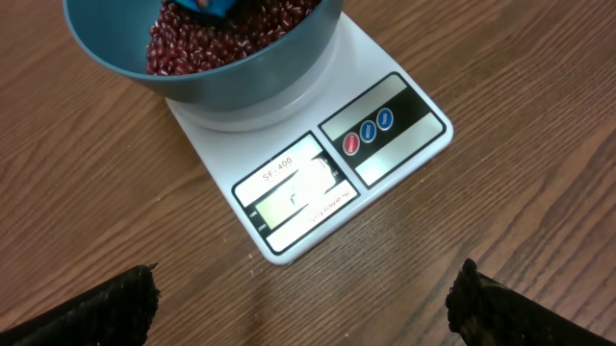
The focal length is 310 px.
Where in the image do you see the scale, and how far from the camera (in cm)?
(288, 144), 21.4 cm

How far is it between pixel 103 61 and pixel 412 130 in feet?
0.59

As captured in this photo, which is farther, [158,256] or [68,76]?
[68,76]

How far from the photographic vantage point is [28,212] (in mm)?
254

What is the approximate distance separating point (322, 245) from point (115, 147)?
19.3 centimetres

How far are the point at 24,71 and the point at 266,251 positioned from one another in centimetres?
31.5

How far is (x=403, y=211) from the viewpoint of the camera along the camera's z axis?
8.22 inches

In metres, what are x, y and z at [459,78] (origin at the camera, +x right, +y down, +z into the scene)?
(0.112, -0.072, 0.232)

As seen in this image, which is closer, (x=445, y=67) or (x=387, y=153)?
(x=387, y=153)

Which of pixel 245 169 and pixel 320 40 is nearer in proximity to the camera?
pixel 320 40

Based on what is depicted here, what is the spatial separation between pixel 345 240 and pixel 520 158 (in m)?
0.13

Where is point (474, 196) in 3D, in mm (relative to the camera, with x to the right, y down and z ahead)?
(109, 15, 204)

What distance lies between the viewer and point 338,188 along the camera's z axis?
0.20m

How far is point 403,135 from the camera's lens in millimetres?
208

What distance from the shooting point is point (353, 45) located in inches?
8.98

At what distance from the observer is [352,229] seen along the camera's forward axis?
0.21 metres

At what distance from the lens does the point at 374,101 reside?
21.5 cm

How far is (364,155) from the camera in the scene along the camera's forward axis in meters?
0.21
